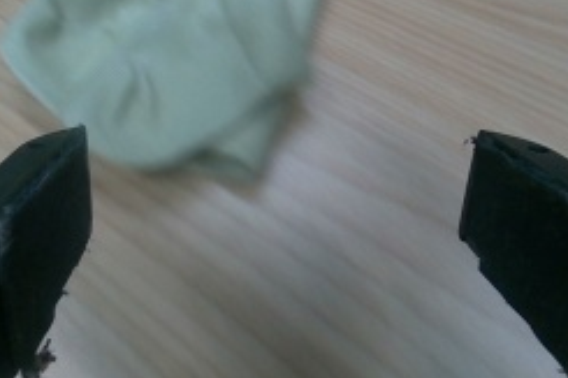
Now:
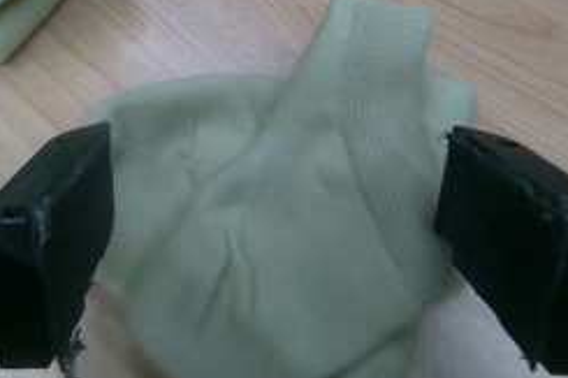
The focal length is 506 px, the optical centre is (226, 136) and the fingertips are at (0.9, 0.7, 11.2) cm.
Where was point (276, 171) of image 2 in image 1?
[171, 23]
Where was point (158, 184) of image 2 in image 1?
[89, 52]
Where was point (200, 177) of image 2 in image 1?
[120, 40]
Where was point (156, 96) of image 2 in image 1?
out of view
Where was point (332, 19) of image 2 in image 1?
out of view
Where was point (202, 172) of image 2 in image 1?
[121, 37]
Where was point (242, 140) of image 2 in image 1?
[148, 10]
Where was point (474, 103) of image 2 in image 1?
out of view
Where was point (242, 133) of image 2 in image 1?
[148, 6]
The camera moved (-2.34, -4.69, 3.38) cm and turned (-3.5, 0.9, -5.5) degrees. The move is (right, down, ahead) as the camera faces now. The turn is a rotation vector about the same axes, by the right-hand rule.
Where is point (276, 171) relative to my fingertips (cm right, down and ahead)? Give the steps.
Match in image 1: (171, 23)
Lens distortion: small
With the camera's turn undone = (171, 23) rotated by (3.5, -0.9, 5.5) degrees = (175, -15)
Disparity in y = -15 - 171 = -186 px
Pixels from centre = -15 - 136 = -151 px
Depth = (focal length * move down - pixels from centre * move ahead) / disparity = (506 * (-4.69) - (-151) * 3.38) / (-186) = (-2373.14 - (-510.38)) / (-186) = -1862.76 / (-186) = 10.0 cm
Right of the camera = (x - centre x) * depth / focal length = (276 - 226) * 10.0 / 506 = 1.0 cm
Down from the camera = (y - centre y) * depth / focal length = (171 - 136) * 10.0 / 506 = 0.7 cm
From the fingertips = (right, down, depth) - fingertips = (1.0, 0.7, 10.0) - (0.9, 0.7, 11.2) = (0.1, 0.0, -1.2) cm
If I closed now, would that point be between the fingertips? yes
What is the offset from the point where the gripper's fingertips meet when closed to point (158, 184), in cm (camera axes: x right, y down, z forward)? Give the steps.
Match in image 1: (89, 52)
Lens distortion: small
With the camera's turn undone = (89, 52) rotated by (3.5, -0.9, 5.5) degrees = (89, 6)
Disparity in y = 6 - 184 = -178 px
Pixels from centre = 6 - 136 = -130 px
Depth = (focal length * move down - pixels from centre * move ahead) / disparity = (506 * (-4.69) - (-130) * 3.38) / (-178) = (-2373.14 - (-439.4)) / (-178) = -1933.74 / (-178) = 10.9 cm
Right of the camera = (x - centre x) * depth / focal length = (158 - 226) * 10.9 / 506 = -1.5 cm
Down from the camera = (y - centre y) * depth / focal length = (184 - 136) * 10.9 / 506 = 1.0 cm
From the fingertips = (right, down, depth) - fingertips = (-1.5, 1.0, 10.9) - (0.9, 0.7, 11.2) = (-2.4, 0.3, -0.3) cm
If I closed now, would that point be between the fingertips? maybe
